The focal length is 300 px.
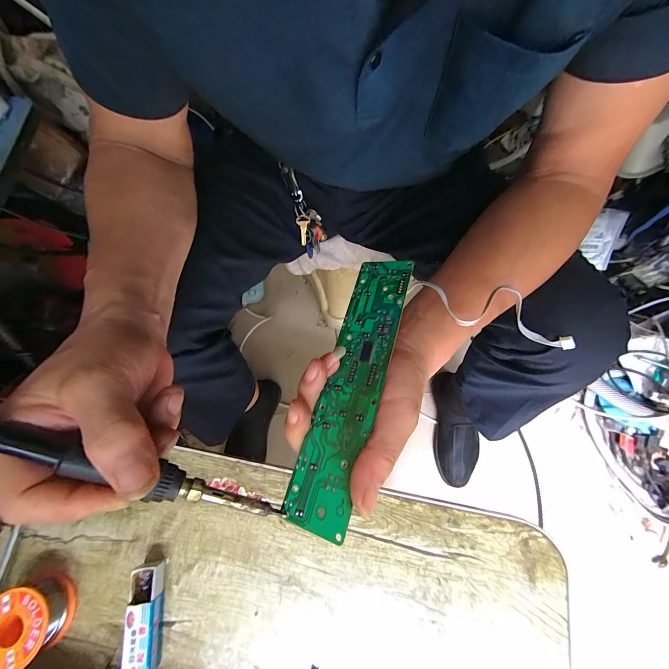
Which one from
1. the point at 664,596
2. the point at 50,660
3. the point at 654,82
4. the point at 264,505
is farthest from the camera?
the point at 664,596

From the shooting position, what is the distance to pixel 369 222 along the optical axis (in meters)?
0.464

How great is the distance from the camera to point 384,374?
0.213 metres

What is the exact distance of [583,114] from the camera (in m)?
0.234

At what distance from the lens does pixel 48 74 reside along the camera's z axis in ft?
2.014

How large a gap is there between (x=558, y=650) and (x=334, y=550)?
0.195 m

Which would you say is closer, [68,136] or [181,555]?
[181,555]

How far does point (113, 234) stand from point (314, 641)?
37.3cm

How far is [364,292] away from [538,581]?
29.0 centimetres

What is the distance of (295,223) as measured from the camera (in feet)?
1.541

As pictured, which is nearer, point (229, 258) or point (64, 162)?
point (229, 258)

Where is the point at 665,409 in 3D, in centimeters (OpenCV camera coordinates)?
(74.9, 16.9, 67.8)

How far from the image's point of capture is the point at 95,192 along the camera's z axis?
27.9 centimetres

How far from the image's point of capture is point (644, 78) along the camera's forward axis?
0.206 meters

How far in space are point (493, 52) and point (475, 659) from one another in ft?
1.521

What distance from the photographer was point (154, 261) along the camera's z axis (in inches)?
10.04

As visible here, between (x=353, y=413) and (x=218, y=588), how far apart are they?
0.206 meters

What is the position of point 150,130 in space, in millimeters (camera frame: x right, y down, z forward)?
(-176, -195, 287)

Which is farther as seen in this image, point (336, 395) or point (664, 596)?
point (664, 596)

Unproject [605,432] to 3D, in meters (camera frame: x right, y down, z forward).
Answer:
(0.655, 0.237, 0.725)

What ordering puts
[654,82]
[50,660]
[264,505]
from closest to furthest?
[264,505], [654,82], [50,660]

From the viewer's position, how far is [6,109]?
0.496m

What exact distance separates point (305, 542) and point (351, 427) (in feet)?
0.471
